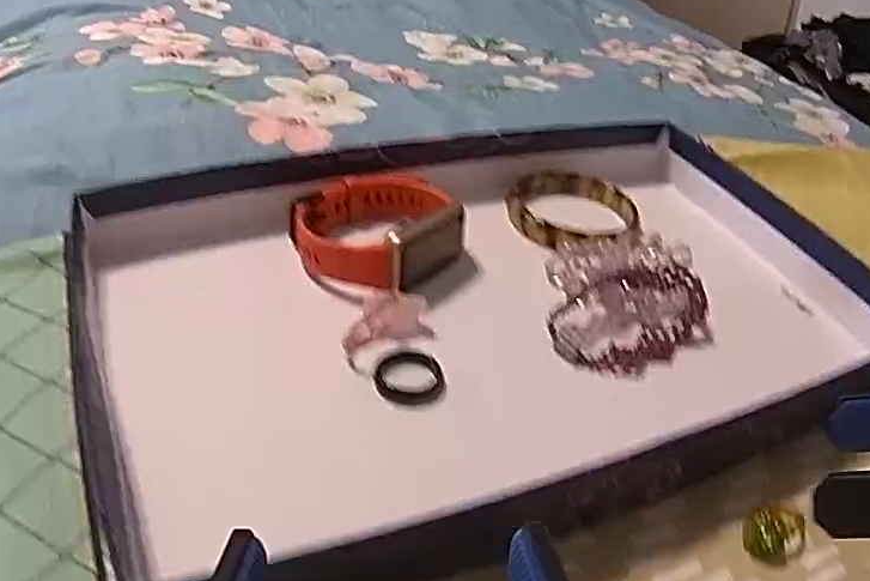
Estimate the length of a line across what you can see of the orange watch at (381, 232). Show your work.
True size: about 6.5 cm
Edges: (291, 232), (462, 232)
Size in the image = 462 - 291 = 171 px
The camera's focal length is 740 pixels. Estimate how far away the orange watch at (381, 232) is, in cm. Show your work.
Distance from the camera = focal length * true size / size in the image = 740 * 6.5 / 171 = 28.1 cm
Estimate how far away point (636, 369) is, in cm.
24.9
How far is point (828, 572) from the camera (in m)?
0.185
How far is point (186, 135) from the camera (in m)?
0.489
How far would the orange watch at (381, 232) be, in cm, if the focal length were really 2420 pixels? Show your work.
Distance from the camera = focal length * true size / size in the image = 2420 * 6.5 / 171 = 92.0 cm
